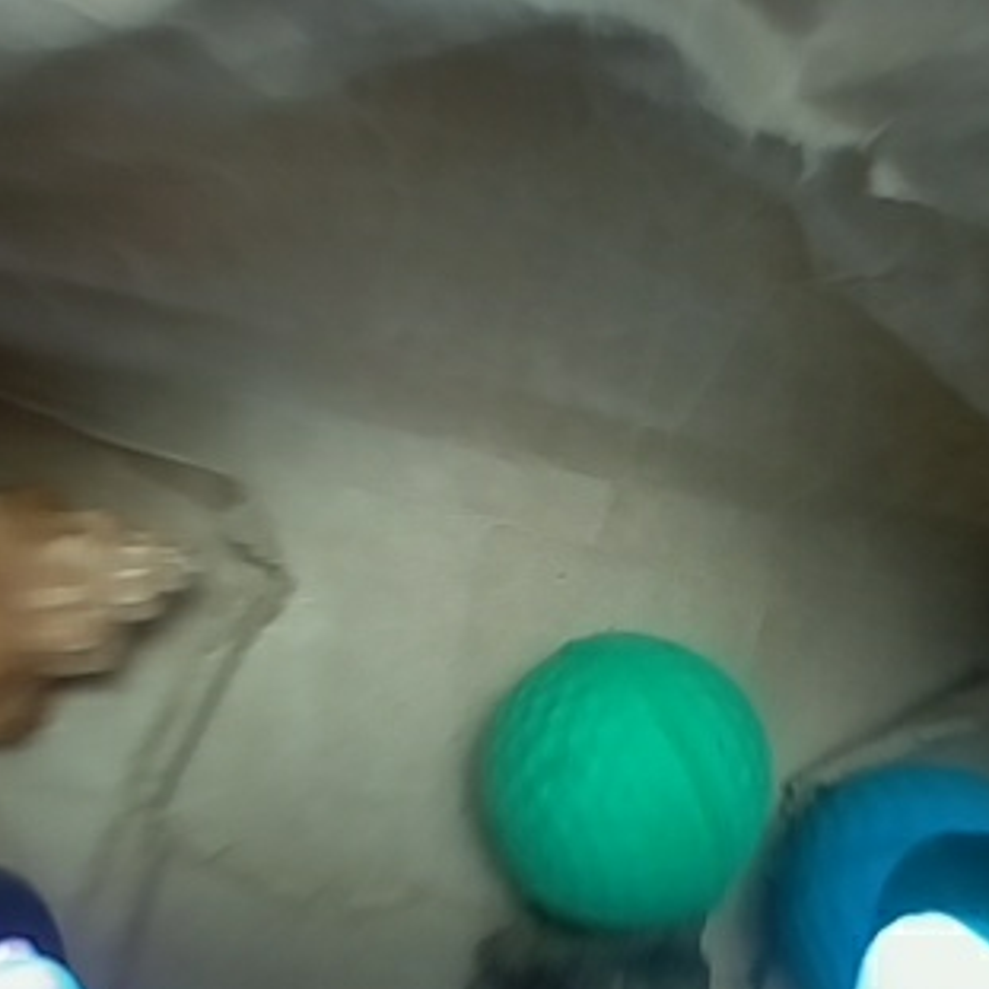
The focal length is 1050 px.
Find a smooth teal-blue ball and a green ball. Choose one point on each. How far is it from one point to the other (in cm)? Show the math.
Smooth teal-blue ball: pixel (866, 822), depth ≈ 15.5 cm
Green ball: pixel (628, 767), depth ≈ 14.0 cm
Offset in the image plane ≈ 4.0 cm
Depth offset = 15.5 − 14.0 = 1.5 cm
Distance = √(offset in the image plane² + depth offset²) = √(4.0² + 1.5²) = 4.3 cm
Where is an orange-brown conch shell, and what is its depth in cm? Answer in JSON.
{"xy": [11, 593], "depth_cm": 13.4}
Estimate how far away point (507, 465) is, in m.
0.168
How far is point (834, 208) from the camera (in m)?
0.105
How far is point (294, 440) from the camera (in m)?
0.164
